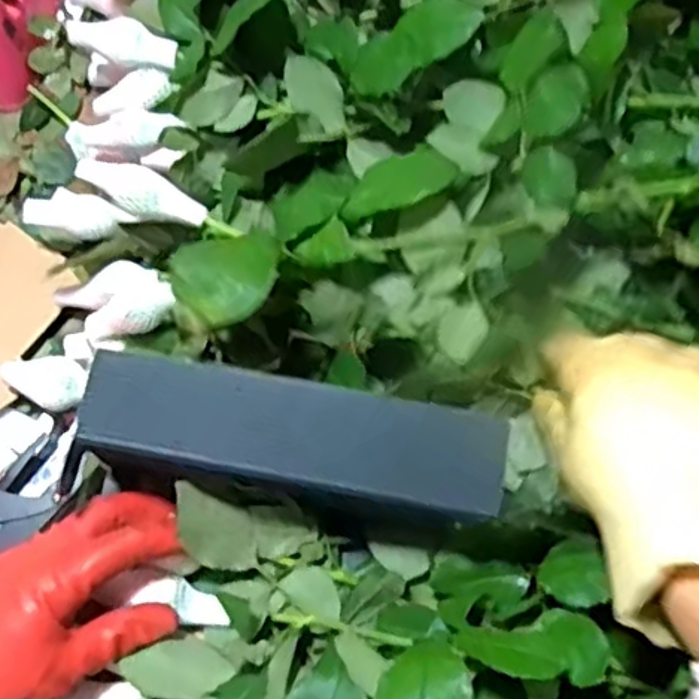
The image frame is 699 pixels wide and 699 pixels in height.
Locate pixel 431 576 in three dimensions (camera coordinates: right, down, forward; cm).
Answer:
(4.2, 12.4, 47.8)

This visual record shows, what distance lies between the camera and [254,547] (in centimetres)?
47.3

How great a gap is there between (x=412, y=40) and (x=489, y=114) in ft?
0.21

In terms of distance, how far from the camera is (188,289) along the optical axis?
1.481 ft

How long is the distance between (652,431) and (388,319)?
0.540ft

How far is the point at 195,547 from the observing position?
1.492ft

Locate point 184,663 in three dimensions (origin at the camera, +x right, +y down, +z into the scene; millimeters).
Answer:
(-90, 169, 454)

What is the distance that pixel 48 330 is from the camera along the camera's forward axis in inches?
24.04

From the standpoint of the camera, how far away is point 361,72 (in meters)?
0.54

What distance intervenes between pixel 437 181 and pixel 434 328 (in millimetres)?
85

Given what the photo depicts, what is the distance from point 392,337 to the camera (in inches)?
20.61

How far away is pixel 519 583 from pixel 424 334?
0.14m

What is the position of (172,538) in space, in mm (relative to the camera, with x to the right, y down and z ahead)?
(-96, 101, 450)

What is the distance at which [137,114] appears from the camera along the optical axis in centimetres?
59.1

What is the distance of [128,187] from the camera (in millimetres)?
508

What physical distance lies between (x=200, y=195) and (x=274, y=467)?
260 mm

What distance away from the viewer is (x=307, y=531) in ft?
1.59

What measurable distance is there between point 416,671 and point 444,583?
79 mm
